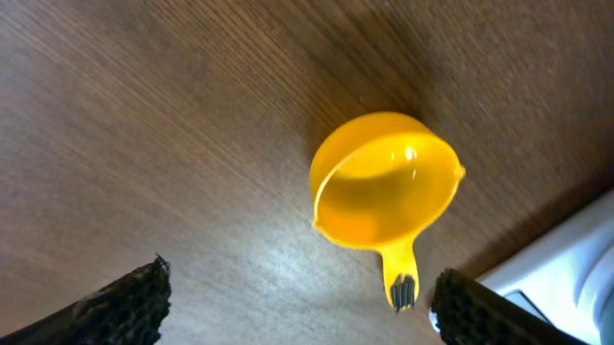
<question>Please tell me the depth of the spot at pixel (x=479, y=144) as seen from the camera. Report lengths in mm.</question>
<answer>Around 166mm.</answer>
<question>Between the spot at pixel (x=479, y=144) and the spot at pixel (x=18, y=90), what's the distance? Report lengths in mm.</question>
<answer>Roughly 212mm.</answer>
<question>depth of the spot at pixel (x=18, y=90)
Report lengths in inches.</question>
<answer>Close to 4.9in.</answer>
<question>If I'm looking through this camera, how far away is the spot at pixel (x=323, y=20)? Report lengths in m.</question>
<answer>Looks like 0.127m.</answer>
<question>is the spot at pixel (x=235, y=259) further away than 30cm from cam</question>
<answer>No</answer>
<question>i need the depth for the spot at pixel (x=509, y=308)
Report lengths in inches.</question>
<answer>That's 2.7in.</answer>
